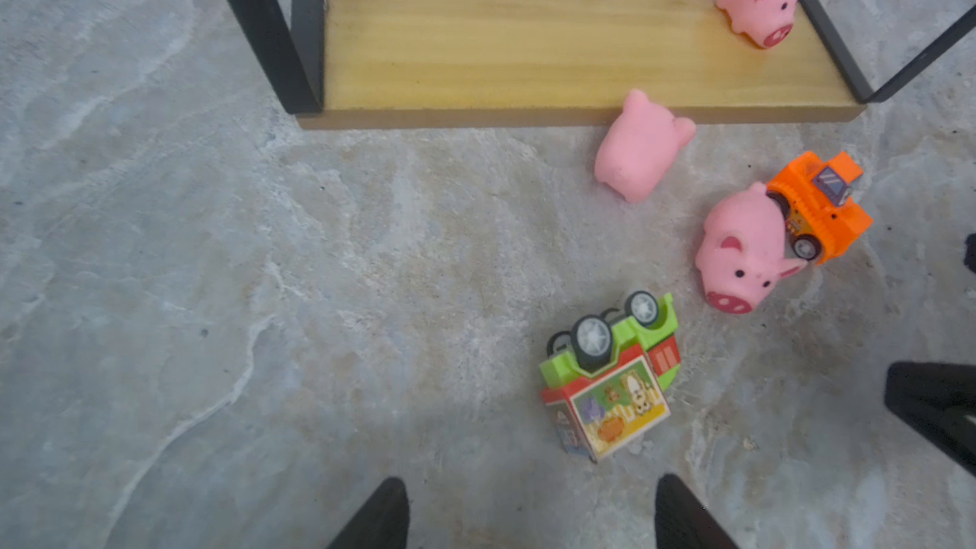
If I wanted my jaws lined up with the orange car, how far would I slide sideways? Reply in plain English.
5.1 inches right.

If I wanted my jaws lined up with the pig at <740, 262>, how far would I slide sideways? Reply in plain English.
3.2 inches right.

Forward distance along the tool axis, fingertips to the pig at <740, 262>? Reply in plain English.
3.0 inches more.

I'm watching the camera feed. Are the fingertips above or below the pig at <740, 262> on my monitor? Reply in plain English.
In the photo, the fingertips are below the pig at <740, 262>.

